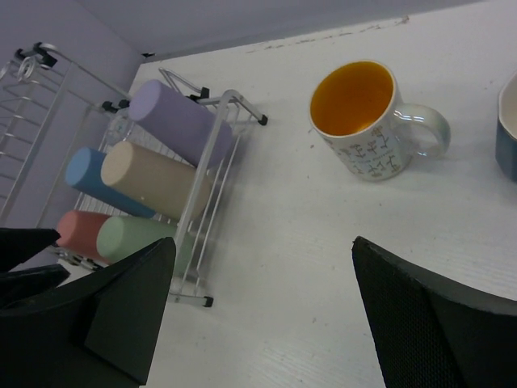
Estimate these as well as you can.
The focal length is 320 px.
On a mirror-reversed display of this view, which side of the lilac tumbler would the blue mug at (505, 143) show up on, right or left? Left
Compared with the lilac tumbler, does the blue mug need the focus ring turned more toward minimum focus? Yes
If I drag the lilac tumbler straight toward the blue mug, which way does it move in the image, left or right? Right
